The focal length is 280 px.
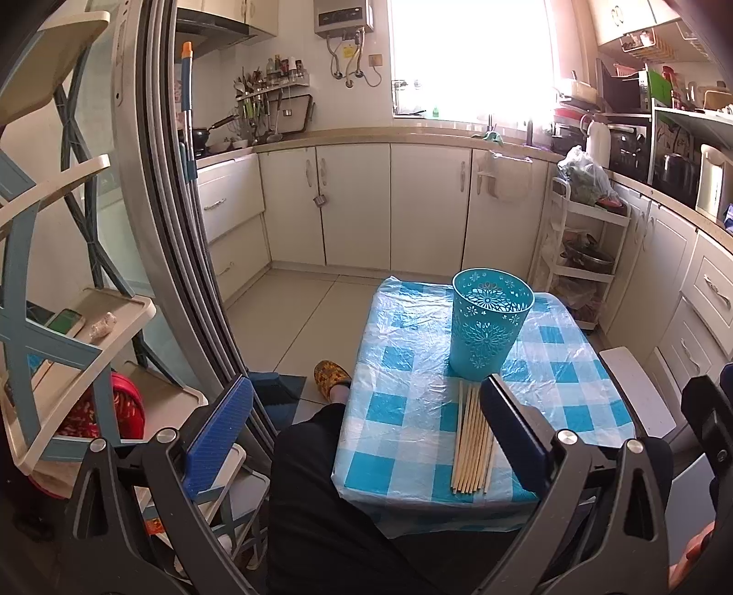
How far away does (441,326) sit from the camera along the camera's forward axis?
56.9 centimetres

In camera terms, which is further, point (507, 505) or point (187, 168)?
point (187, 168)

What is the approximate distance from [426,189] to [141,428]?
129.9cm

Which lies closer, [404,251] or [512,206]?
[512,206]

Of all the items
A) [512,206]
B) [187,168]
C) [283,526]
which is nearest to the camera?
[283,526]

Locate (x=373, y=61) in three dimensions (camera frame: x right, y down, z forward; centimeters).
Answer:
(5.4, -147.4, 129.6)

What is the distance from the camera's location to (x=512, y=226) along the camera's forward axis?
1168mm

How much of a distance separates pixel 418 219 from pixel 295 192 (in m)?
0.648

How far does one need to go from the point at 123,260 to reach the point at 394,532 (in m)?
0.642

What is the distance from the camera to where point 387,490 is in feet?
0.955

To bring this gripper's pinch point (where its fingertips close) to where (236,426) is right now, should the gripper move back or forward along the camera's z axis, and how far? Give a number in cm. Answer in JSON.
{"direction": "back", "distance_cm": 4.0}

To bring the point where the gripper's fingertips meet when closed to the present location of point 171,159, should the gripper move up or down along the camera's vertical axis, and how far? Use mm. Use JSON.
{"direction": "up", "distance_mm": 218}

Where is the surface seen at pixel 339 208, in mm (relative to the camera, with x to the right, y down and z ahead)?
(-125, -447, 1372)

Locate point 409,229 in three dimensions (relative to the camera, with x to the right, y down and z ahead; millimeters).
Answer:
(221, -335, 1338)

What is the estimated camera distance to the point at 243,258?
1.399m

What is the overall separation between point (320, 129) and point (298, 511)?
1938 mm

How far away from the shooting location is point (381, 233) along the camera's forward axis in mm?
1391

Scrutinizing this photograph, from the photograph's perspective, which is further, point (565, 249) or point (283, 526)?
point (565, 249)

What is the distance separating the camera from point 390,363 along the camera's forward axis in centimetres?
48.7

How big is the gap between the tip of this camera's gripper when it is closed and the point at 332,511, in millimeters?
281

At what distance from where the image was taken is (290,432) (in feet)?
1.272

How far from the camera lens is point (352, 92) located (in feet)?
4.736

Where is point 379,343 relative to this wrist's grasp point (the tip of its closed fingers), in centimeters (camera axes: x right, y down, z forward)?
(2.8, 5.3, 39.9)

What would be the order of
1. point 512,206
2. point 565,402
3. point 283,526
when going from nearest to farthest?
1. point 283,526
2. point 565,402
3. point 512,206

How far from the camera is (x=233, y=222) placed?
123.3 cm

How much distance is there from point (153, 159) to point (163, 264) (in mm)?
139

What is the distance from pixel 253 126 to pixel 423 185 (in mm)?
1265
